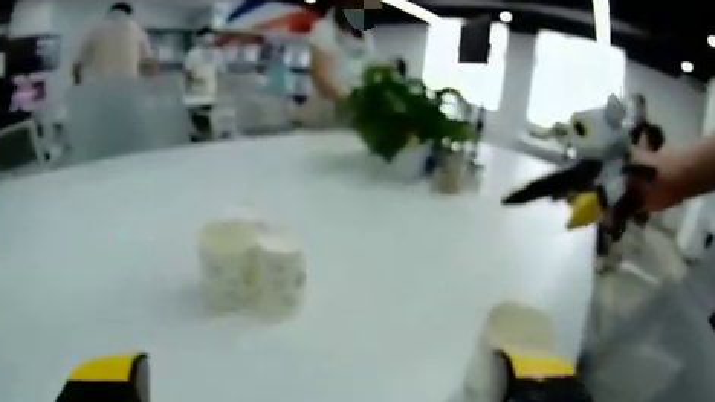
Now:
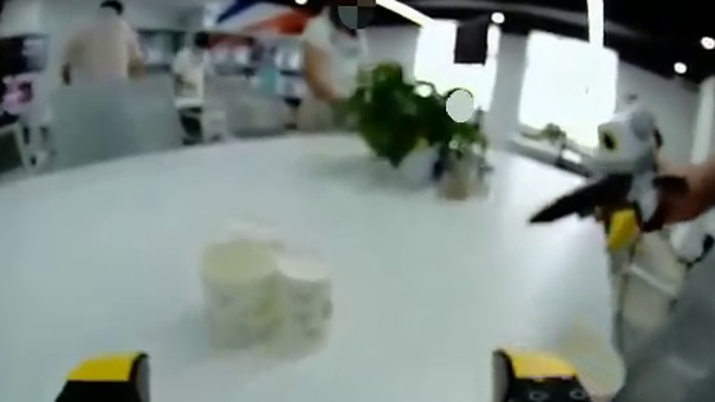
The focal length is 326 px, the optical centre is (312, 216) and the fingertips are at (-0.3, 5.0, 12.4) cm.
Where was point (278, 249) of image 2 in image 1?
[262, 228]
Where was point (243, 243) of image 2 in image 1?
[234, 223]
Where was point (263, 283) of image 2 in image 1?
[246, 255]
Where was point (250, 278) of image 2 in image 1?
[236, 251]
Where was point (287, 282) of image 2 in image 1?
[265, 253]
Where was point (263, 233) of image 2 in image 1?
[253, 215]
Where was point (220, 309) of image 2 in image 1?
[213, 278]
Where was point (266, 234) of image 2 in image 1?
[255, 216]
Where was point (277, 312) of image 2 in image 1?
[258, 281]
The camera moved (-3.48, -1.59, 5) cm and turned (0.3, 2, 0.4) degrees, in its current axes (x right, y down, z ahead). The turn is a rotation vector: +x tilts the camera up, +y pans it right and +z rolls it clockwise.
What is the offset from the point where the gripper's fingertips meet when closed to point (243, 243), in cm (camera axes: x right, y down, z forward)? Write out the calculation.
Same point in image 1: (234, 223)
Lens distortion: small
With the camera's turn undone = (234, 223) rotated by (-0.3, -2, -0.4) degrees = (222, 225)
Parallax in x = 222 - 243 = -21 px
Pixels from centre = 222 - 312 = -90 px
Depth = (focal length × move right - pixels from centre × move ahead) / parallax = (326 × (-3.48) - (-90) × 5) / (-21) = (-1134.48 - (-450)) / (-21) = -684.48 / (-21) = 32.6 cm
Right of the camera ≈ -7.0 cm
Down from the camera ≈ 2.8 cm
Offset = (right, down, depth) - fingertips = (-7.0, 2.8, 32.6) - (-0.3, 5.0, 12.4) = (-6.7, -2.2, 20.2) cm
Between the fingers? no
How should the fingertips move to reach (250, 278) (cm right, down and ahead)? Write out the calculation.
Same point in image 1: (236, 251)
Lens distortion: small
With the camera's turn undone = (236, 251) rotated by (-0.3, -2, -0.4) degrees = (224, 254)
Parallax in x = 224 - 250 = -26 px
Pixels from centre = 224 - 312 = -88 px
Depth = (focal length × move right - pixels from centre × move ahead) / parallax = (326 × (-3.48) - (-88) × 5) / (-26) = (-1134.48 - (-440)) / (-26) = -694.48 / (-26) = 26.7 cm
Right of the camera ≈ -5.2 cm
Down from the camera ≈ 5.2 cm
Offset = (right, down, depth) - fingertips = (-5.2, 5.2, 26.7) - (-0.3, 5.0, 12.4) = (-4.9, 0.2, 14.3) cm
Between the fingers? no
